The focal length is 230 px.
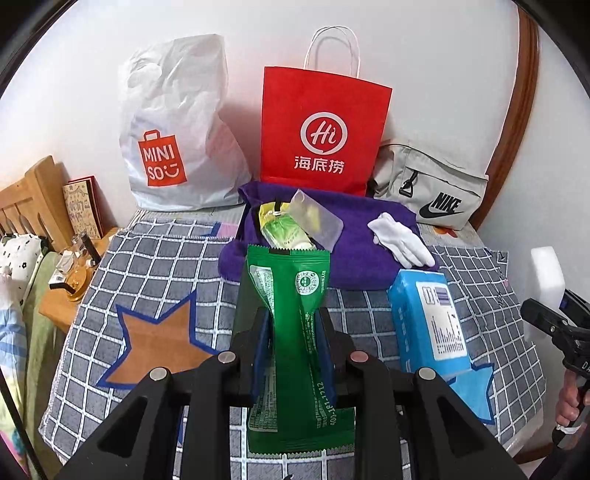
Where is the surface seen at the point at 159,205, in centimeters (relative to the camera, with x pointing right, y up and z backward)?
(-26.3, 10.3, -39.1)

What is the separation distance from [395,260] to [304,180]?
23.4 cm

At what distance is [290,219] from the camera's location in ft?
1.144

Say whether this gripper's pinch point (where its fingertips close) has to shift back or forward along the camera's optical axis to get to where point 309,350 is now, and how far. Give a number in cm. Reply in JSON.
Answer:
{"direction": "back", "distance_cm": 2.2}

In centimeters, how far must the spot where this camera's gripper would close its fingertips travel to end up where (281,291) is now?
1.7

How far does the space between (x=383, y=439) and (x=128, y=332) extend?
314 millimetres

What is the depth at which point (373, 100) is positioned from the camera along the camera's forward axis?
1.020 ft

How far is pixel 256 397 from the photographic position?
65 millimetres

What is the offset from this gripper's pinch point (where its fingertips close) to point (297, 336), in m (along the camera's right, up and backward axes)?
(0.003, -0.007, 0.018)

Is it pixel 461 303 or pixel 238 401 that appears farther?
pixel 461 303

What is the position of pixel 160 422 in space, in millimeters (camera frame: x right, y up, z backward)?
(-39, -49, -45)

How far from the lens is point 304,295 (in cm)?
12.6

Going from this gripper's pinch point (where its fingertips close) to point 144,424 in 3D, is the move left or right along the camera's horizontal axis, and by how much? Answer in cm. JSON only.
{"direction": "left", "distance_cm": 4.2}

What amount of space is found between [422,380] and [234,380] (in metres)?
0.066

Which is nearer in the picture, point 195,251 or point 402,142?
point 195,251

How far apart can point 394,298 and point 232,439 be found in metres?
0.281

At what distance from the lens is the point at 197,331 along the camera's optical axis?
0.258 meters

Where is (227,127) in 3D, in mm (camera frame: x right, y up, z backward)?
(-112, 227, -342)

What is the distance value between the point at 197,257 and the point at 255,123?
32.8 cm

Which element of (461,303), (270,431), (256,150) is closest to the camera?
(270,431)

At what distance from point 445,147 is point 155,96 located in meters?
0.680

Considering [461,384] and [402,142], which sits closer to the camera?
[461,384]

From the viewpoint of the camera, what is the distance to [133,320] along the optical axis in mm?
246

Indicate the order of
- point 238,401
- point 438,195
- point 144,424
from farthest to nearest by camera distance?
point 438,195 → point 238,401 → point 144,424

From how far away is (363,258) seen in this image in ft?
1.209

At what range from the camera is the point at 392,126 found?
0.448 metres

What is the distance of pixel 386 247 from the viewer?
39.1 centimetres
